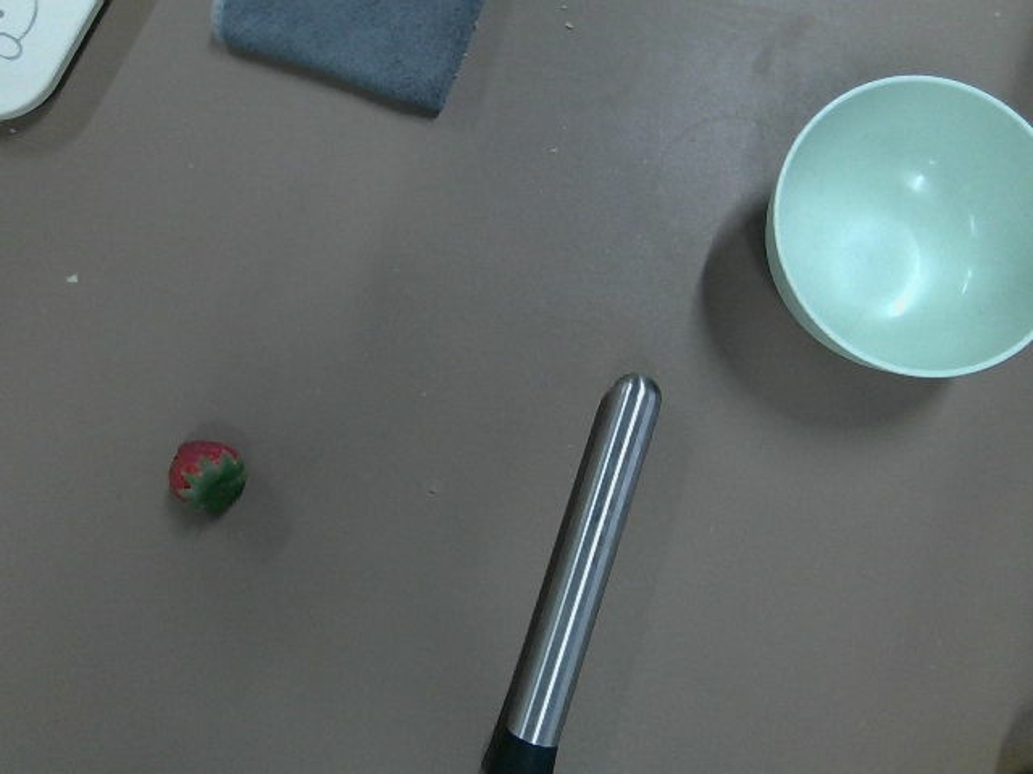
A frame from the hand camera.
Measure the width of the strawberry seen at (205, 471) from the image.
3.2 cm.
